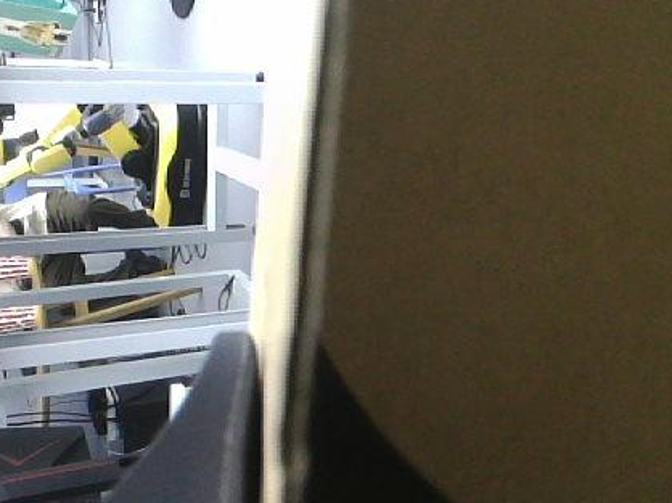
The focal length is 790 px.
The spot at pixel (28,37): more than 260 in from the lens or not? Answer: no
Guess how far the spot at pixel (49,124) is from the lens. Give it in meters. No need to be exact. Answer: 3.37
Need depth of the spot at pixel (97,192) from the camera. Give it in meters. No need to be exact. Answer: 3.67
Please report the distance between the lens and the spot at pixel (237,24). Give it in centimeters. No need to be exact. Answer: 307
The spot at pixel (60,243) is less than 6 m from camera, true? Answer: yes
